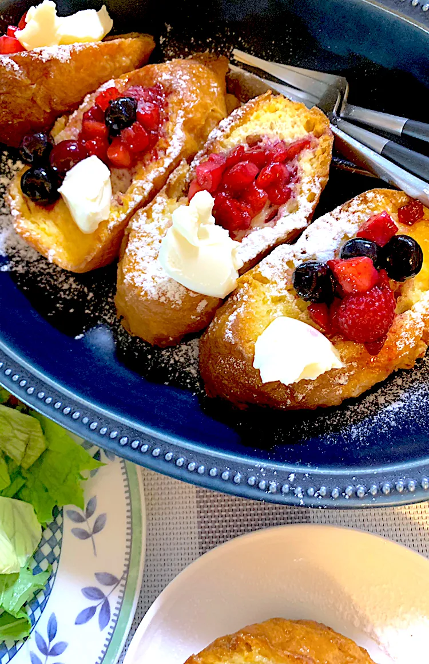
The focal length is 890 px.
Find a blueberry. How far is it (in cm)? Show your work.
Location: (401, 257)
Endpoints: (398, 281), (404, 235)
Apparent size = sqrt((404 - 398)^2 + (281 - 235)^2) = 46 px
Actual size: about 1.4 cm
Distance = focal length * actual size / apparent size = 890 * 1.4 / 46 = 27.1 cm
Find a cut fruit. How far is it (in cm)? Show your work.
Location: (378, 229)
Endpoints: (356, 234), (396, 224)
Apparent size = sqrt((396 - 356)^2 + (234 - 224)^2) = 41 px
Actual size: about 1.3 cm
Distance = focal length * actual size / apparent size = 890 * 1.3 / 41 = 28.2 cm
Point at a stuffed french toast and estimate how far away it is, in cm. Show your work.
Location: (221, 216)
Endpoints: (127, 329), (314, 108)
Apparent size = sqrt((314 - 127)^2 + (329 - 108)^2) = 289 px
Actual size: about 9.6 cm
Distance = focal length * actual size / apparent size = 890 * 9.6 / 289 = 29.6 cm
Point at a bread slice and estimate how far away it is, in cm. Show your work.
Location: (151, 224)
Endpoints: (125, 327), (314, 108)
Apparent size = sqrt((314 - 125)^2 + (327 - 108)^2) = 289 px
Actual size: about 9.7 cm
Distance = focal length * actual size / apparent size = 890 * 9.7 / 289 = 29.9 cm
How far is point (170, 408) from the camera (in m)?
0.302
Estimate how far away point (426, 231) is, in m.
0.289
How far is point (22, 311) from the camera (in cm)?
31.5
